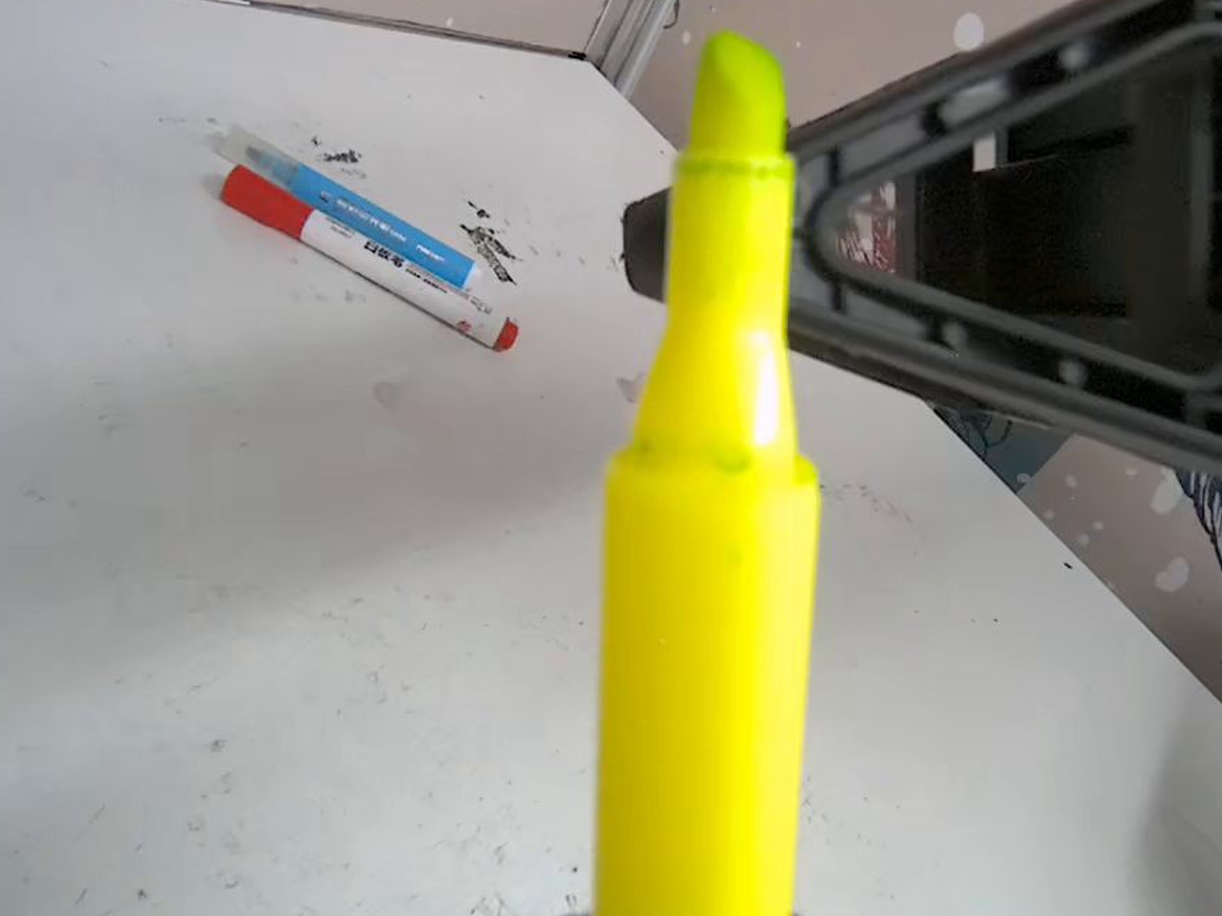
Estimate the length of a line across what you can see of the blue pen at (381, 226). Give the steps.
Actual span ≈ 12.4 cm
Opposite edges: (241, 147), (472, 278)
Span in pixels = √((472 - 241)² + (278 - 147)²) = 266 px
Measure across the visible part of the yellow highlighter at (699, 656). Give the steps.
Actual span ≈ 1.5 cm
Opposite edges: (602, 653), (807, 660)
Span in pixels = √((807 - 602)² + (660 - 653)²) = 205 px
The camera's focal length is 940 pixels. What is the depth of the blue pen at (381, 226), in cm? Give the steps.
Distance = focal length · actual span / span in pixels = 940 · 12.4 / 266 = 43.8 cm
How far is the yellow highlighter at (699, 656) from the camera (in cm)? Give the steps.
Distance = focal length · actual span / span in pixels = 940 · 1.5 / 205 = 6.9 cm
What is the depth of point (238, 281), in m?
0.40
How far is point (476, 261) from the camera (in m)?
0.51
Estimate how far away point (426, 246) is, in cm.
46.9
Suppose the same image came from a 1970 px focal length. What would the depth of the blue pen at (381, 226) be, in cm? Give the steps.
Distance = focal length · actual span / span in pixels = 1970 · 12.4 / 266 = 91.8 cm
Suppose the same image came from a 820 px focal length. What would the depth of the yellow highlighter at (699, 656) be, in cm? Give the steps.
Distance = focal length · actual span / span in pixels = 820 · 1.5 / 205 = 6.0 cm
